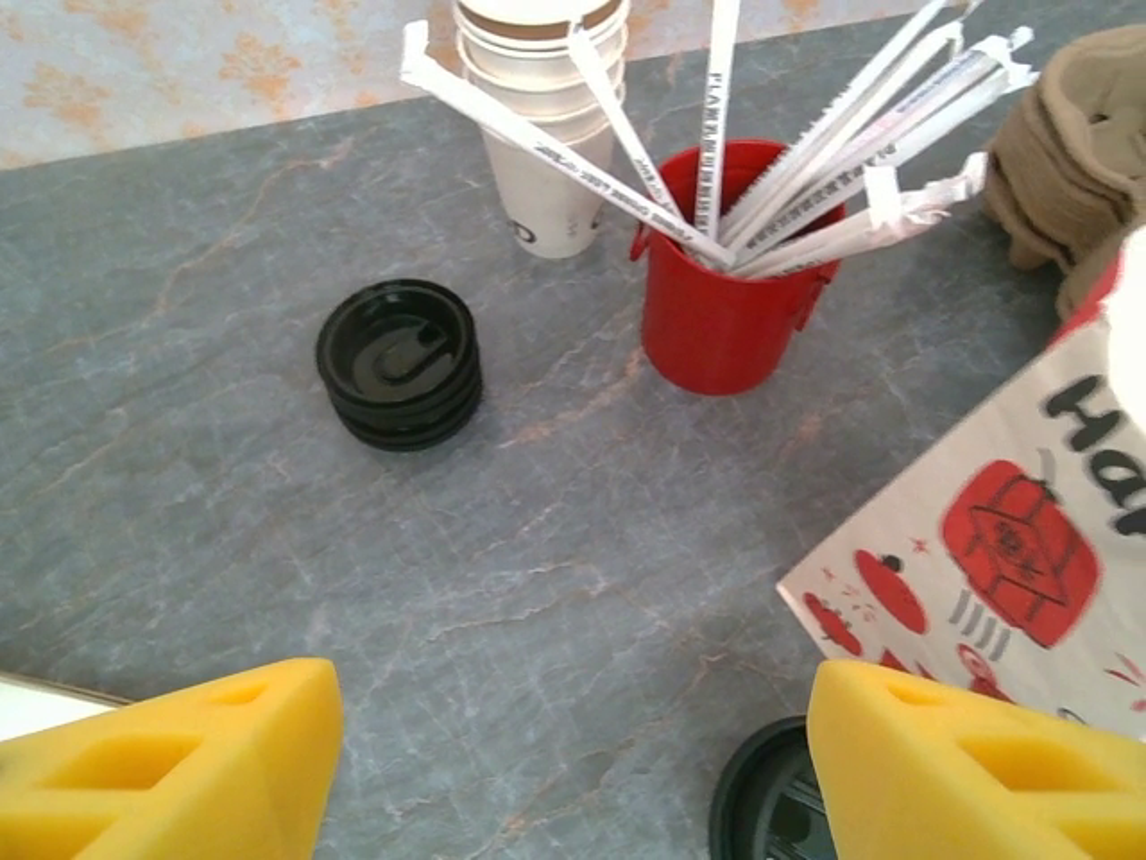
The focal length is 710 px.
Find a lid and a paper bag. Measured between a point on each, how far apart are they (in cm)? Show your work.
Lid: pixel (396, 350), depth ≈ 40.6 cm
Paper bag: pixel (989, 577), depth ≈ 20.4 cm
Gap in the image plane ≈ 23.8 cm
Depth gap = 40.6 − 20.4 = 20.2 cm
Total distance = √(gap in the image plane² + depth gap²) = √(23.8² + 20.2²) = 31.2 cm
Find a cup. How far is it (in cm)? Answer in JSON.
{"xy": [718, 330], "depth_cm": 37.1}
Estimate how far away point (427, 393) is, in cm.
37.1
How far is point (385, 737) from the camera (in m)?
0.36
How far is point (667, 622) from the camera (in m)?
0.38
